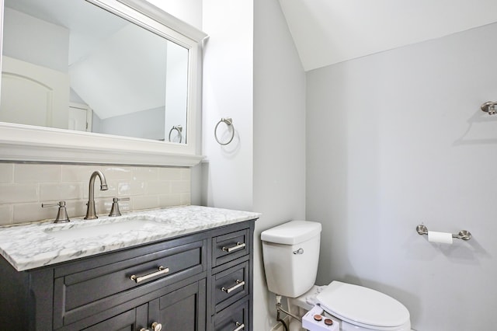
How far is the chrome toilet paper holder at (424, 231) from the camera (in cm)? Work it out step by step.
Edge pixels: (416, 229), (471, 235)
Real size ≈ 32.4 cm
Size in the image = √((471 − 416)² + (235 − 229)²) = 55 px
Focal length ≈ 240 px
Distance from the camera = focal length × real size / size in the image = 240 × 32.4 / 55 = 141.4 cm
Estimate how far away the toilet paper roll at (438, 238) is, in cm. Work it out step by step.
Edge pixels: (427, 236), (452, 239)
Real size ≈ 14.9 cm
Size in the image = √((452 − 427)² + (239 − 236)²) = 25 px
Distance from the camera = focal length × real size / size in the image = 240 × 14.9 / 25 = 143.0 cm
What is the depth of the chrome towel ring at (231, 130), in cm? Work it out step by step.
Edge pixels: (224, 117), (224, 145)
Real size ≈ 17.7 cm
Size in the image = 145 − 117 = 28 px
Distance from the camera = focal length × real size / size in the image = 240 × 17.7 / 28 = 151.7 cm
